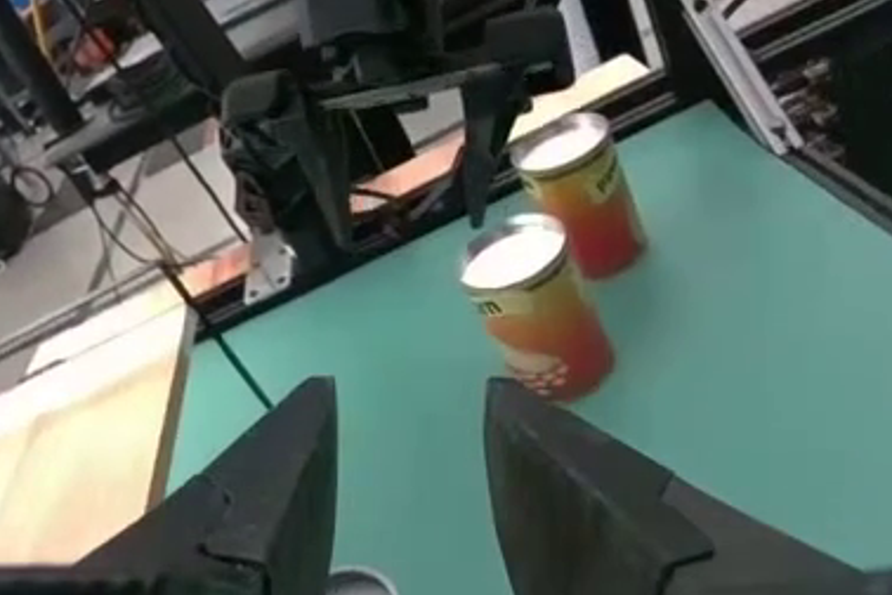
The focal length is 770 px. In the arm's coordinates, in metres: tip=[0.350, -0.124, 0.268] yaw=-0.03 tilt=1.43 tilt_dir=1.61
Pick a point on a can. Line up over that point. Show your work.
Can: pixel (520, 282)
Going straight down, the gripper lands: below the picture
Error right in the picture ≈ 0.019 m
Error up in the picture ≈ 0.285 m
Picture right, in the arm's axes = (cos(yaw), sin(yaw)) = (cos(-0.03), sin(-0.03)) = (1.000, -0.030)
Picture up, in the arm's axes = (-sin(yaw), cos(yaw)) = (0.030, 1.000)
Move = error right × picture right + error up × picture up = 0.019 × (1.000, -0.030) + 0.285 × (0.030, 1.000) = (0.028, 0.284) m
Goal = tip + move = (0.350, -0.124) + (0.028, 0.284) = (0.378, 0.160) m
Length of the move = √(0.028² + 0.284²) = 0.285 m
Lined up already (within 0.02 m)? 0.285 ≥ 0.02, so no
